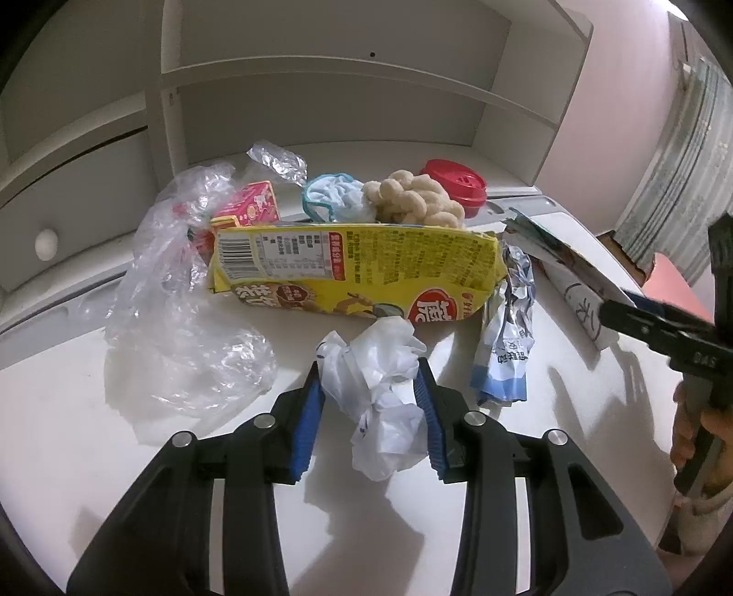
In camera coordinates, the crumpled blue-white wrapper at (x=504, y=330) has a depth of 15 centimetres.
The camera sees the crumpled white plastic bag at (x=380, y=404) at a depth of 10 centimetres.
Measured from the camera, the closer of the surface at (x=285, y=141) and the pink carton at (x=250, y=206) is the pink carton at (x=250, y=206).
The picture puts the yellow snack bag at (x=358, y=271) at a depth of 12 centimetres.
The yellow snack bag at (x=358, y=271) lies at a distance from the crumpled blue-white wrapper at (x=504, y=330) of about 9 centimetres.
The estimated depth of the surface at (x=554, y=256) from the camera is 18 centimetres.
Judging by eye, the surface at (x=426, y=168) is 29 centimetres from the camera.
